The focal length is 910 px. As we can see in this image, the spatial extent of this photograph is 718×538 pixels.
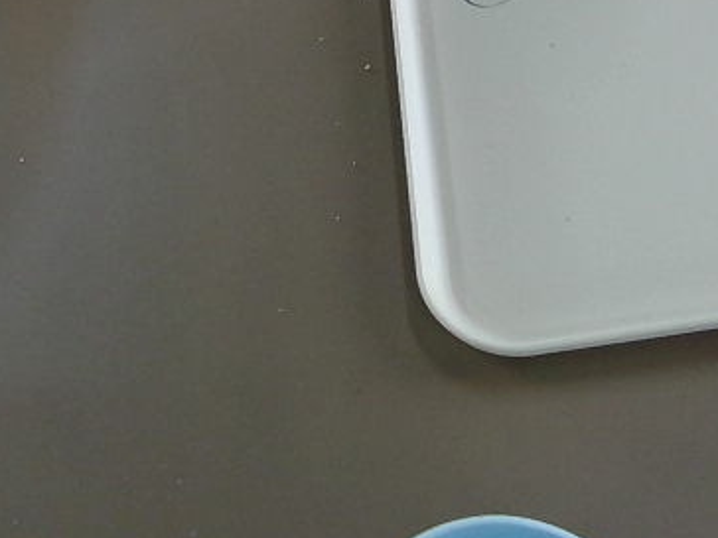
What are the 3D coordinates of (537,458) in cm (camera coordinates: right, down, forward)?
(5.7, 6.0, 29.3)

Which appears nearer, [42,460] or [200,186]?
[42,460]

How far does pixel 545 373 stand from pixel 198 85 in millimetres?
197

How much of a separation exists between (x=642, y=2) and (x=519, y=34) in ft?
0.165

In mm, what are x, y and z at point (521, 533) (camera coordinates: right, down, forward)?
(37, 59, 209)

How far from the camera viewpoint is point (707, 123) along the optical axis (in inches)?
12.92

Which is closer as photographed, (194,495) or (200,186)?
(194,495)

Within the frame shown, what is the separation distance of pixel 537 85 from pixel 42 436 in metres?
0.227

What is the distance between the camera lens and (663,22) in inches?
13.85

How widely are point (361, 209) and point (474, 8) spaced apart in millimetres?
103

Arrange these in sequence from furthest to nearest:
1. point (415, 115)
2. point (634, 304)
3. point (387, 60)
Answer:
point (387, 60)
point (415, 115)
point (634, 304)

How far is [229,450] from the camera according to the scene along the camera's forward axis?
0.319 m

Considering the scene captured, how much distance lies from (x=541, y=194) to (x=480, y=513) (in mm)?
116

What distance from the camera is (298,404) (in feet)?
1.050

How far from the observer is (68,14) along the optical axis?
433mm

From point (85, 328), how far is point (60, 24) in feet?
0.535

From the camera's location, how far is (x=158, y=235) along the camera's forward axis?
0.365 m

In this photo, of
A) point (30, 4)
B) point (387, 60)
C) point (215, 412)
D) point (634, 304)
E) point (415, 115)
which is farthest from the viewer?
point (30, 4)

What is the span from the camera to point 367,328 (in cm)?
32.6

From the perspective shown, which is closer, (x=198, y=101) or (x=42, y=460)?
(x=42, y=460)

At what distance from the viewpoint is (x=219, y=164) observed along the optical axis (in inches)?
14.70

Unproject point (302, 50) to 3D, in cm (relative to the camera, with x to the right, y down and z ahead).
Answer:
(-2.4, -9.5, 38.9)

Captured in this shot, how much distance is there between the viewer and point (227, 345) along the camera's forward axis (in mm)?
336
